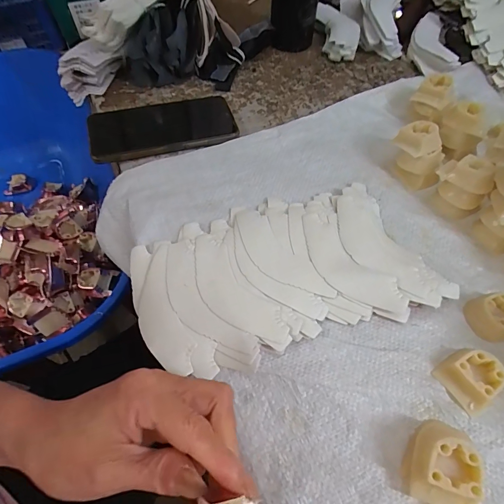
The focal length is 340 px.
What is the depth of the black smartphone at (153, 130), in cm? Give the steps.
Edges: (89, 140), (234, 119)
Real span across the line of sight ≈ 16.9 cm
Span in the image = √((234 − 89)² + (140 − 119)²) = 147 px
Distance = focal length × real span / span in the image = 340 × 16.9 / 147 = 39.1 cm
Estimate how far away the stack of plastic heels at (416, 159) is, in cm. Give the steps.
Edges: (417, 120), (417, 190)
Real span across the line of sight ≈ 7.2 cm
Span in the image = 190 − 120 = 70 px
Distance = focal length × real span / span in the image = 340 × 7.2 / 70 = 35.0 cm
